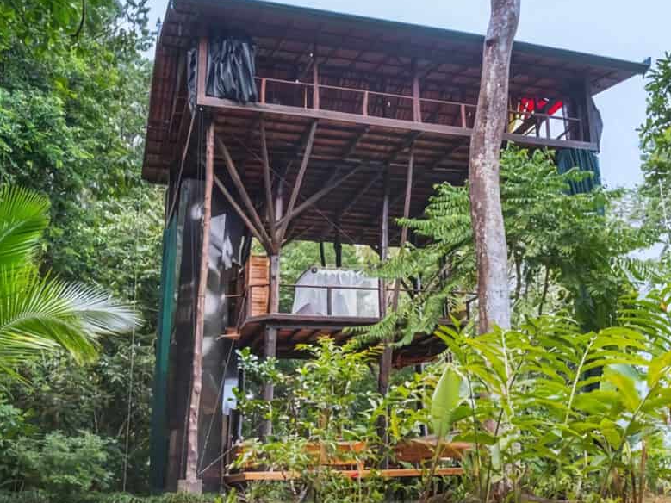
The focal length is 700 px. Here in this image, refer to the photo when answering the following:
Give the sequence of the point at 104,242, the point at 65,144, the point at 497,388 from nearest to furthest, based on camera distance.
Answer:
1. the point at 497,388
2. the point at 65,144
3. the point at 104,242

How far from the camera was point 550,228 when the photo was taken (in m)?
6.79

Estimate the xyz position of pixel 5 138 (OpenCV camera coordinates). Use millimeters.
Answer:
(-5134, -1764, 10625)

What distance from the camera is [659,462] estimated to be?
3.57 metres

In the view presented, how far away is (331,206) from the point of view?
1433 cm

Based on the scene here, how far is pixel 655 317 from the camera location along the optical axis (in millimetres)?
2438

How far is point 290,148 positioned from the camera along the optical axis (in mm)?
11870

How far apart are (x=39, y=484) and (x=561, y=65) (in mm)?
12075

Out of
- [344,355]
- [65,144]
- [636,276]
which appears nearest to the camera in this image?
[636,276]

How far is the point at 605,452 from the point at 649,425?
0.20 m

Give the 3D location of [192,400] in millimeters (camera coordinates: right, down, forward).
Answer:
(-1966, 2055, 9463)

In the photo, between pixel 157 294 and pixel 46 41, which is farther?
pixel 157 294

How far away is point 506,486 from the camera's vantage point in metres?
3.85

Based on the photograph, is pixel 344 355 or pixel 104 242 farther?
pixel 104 242

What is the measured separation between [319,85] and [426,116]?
343 cm

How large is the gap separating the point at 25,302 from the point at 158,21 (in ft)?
34.2

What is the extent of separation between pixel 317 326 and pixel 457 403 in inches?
339

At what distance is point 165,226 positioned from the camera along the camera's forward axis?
13561 mm

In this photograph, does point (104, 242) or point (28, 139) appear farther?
point (104, 242)

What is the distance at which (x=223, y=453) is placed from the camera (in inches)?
418

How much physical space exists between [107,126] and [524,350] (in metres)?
11.7

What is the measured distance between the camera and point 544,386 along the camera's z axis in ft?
7.21

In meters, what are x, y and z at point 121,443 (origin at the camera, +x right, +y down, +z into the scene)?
(-5.18, 4.63, 16.52)
